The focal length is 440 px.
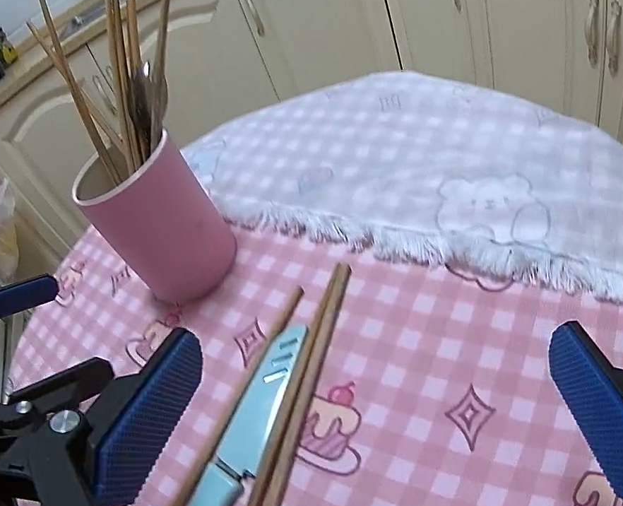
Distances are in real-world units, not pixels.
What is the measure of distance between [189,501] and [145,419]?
0.593ft

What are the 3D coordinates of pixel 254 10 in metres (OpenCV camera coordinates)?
(-0.178, -0.662, 1.077)

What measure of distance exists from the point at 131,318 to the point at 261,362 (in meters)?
0.13

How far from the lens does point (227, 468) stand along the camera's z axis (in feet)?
0.74

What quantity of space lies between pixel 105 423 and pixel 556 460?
194 millimetres

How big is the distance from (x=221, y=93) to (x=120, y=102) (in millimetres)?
1005

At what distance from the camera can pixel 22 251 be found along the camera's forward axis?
121.3 cm

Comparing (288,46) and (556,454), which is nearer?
(556,454)

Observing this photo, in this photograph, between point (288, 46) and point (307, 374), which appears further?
point (288, 46)

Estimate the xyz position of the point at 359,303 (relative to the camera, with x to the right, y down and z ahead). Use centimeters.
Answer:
(2.9, 3.1, 27.0)

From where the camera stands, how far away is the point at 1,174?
104.9cm

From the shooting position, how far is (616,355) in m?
0.19

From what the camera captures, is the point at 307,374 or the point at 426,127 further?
the point at 426,127

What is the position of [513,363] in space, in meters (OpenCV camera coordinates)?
(0.105, 0.062, 0.210)

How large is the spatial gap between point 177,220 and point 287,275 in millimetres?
84

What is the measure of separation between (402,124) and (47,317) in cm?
38.3

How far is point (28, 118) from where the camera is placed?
1.01 meters

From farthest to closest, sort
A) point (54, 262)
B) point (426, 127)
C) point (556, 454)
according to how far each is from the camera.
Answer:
point (54, 262) > point (426, 127) > point (556, 454)

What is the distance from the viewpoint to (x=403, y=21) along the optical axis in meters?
1.17

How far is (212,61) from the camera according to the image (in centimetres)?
113.3

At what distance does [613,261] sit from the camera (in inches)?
8.46

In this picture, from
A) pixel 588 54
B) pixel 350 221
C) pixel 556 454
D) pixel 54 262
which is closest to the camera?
pixel 556 454

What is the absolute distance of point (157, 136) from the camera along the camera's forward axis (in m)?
0.27
